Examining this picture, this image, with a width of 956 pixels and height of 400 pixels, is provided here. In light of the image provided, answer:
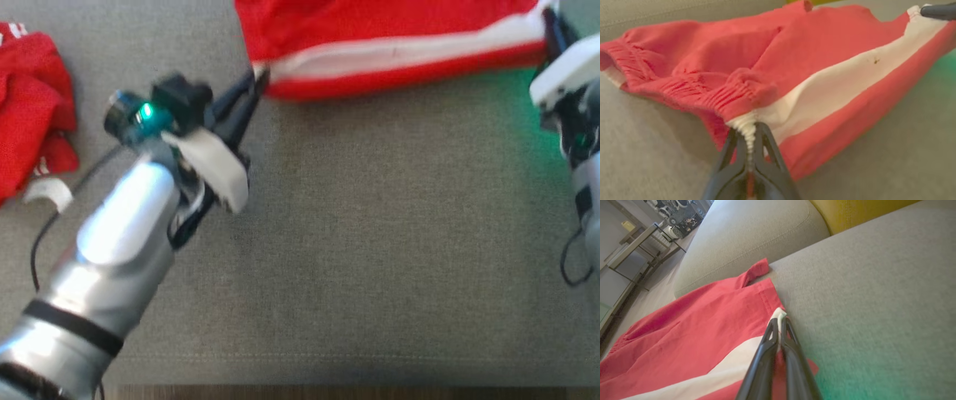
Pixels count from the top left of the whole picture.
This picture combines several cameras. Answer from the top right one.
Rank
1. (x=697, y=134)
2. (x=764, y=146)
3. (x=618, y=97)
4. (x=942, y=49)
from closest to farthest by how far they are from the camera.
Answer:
(x=764, y=146) → (x=697, y=134) → (x=618, y=97) → (x=942, y=49)

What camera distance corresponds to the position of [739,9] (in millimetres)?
502

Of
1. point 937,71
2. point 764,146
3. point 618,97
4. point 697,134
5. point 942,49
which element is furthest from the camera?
point 937,71

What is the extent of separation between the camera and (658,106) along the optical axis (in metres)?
0.193

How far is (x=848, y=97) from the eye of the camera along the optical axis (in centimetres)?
16.3

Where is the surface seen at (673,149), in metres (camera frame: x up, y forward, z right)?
(-0.033, 0.165, -0.070)

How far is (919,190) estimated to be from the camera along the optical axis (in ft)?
0.561

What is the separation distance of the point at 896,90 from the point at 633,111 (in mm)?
192

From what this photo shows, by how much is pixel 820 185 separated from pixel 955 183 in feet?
0.303

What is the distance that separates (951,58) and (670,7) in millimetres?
407

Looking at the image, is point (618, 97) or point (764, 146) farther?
point (618, 97)

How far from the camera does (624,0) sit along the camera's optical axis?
1.295ft

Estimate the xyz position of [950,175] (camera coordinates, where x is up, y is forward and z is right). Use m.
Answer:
(-0.051, 0.184, 0.116)

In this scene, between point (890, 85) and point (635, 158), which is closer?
point (635, 158)

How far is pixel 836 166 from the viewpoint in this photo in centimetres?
17.5

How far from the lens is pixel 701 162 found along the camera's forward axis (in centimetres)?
16.1

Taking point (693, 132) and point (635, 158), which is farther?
point (693, 132)

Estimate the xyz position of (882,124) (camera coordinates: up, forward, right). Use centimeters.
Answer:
(-1.9, 20.9, 8.0)

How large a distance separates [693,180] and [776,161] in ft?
0.288

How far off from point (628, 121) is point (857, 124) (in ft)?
0.517

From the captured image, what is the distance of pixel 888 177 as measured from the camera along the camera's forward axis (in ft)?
0.572

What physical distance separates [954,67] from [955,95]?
0.181 ft

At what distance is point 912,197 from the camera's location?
0.167 m
